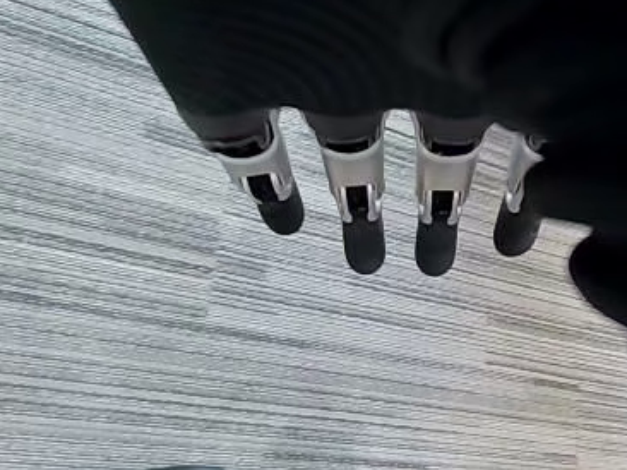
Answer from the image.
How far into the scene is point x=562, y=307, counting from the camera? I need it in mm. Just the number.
687
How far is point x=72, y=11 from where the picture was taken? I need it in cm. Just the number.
66.5
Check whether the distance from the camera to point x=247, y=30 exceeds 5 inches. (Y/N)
N
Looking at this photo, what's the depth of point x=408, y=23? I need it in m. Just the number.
0.067
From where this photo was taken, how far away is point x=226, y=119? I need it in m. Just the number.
0.105
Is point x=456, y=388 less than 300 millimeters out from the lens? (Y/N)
N
